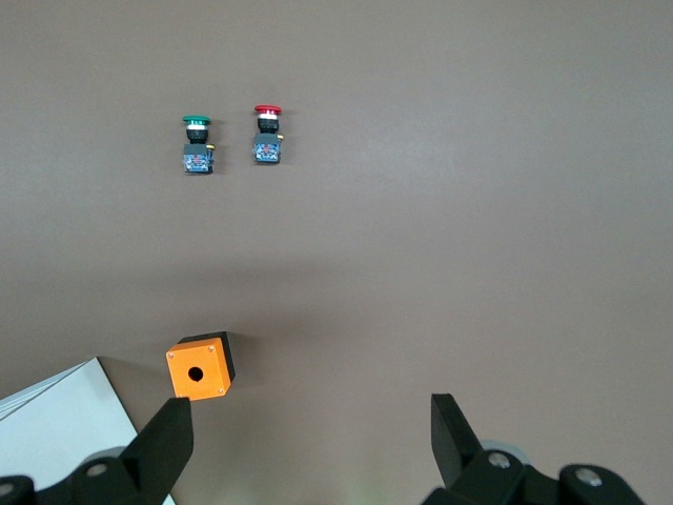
From the camera, how far is the orange box @ (201,365)?
Answer: 0.577 metres.
What's the camera's distance to the surface at (74,324)?
Answer: 0.633 metres.
How far into the scene is the surface at (201,56), counting from the camera?
Answer: 0.580 metres.
does the surface at (508,34) sit further than 0.3 metres away from the lens
Answer yes or no.
Answer: Yes.
How far is the surface at (227,149) from where the picture was taken?
Answer: 0.599 metres.
Can you tell how far the surface at (446,88) is from the camera?
Answer: 0.588 metres.
